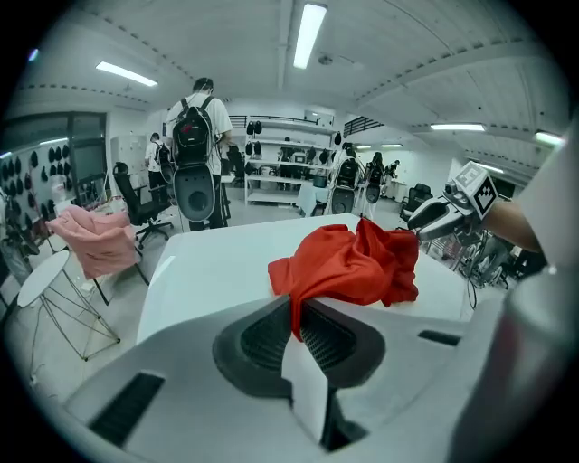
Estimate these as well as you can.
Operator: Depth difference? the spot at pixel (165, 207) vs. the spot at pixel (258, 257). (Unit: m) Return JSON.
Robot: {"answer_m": 1.21}
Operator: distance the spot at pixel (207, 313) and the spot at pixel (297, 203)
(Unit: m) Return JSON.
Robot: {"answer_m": 2.66}
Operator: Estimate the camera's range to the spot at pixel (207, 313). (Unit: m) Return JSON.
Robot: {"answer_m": 0.18}
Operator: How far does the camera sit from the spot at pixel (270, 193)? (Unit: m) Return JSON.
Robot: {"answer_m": 3.59}
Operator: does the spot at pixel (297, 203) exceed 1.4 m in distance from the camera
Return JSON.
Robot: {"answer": true}
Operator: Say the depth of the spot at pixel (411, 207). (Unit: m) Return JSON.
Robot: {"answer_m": 2.31}
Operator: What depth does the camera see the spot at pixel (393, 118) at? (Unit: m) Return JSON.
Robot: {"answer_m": 2.71}
